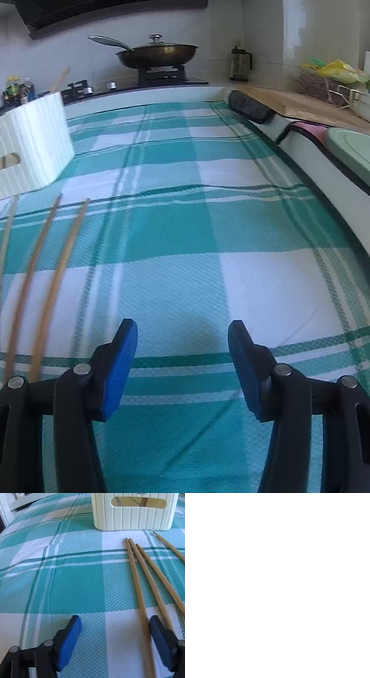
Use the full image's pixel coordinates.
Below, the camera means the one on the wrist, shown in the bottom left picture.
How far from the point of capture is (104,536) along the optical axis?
8.26 inches

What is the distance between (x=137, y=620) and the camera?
11.6 cm

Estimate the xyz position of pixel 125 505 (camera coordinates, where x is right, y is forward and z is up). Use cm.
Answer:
(4.8, 17.5, 13.3)

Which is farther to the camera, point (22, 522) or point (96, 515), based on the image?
point (22, 522)

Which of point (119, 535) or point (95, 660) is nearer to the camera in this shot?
point (95, 660)

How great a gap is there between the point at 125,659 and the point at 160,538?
0.625 feet

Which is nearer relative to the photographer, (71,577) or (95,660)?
(95,660)

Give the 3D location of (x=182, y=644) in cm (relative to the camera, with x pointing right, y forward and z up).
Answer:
(5.6, 6.0, -3.9)

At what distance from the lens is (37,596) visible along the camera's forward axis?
153 mm

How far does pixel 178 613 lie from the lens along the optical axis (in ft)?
0.357

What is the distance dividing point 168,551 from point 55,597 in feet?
0.577

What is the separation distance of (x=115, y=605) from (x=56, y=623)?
2.59 inches

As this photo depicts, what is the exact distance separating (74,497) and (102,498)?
1.156 ft

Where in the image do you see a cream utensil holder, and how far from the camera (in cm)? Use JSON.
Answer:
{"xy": [132, 500], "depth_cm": 16.6}

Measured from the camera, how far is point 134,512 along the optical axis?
7.23 inches

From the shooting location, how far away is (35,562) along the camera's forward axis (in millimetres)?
194

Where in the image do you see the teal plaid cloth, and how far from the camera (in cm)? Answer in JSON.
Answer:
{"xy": [43, 583], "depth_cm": 16.5}

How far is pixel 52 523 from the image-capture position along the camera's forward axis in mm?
282

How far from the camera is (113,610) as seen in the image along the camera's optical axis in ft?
0.419
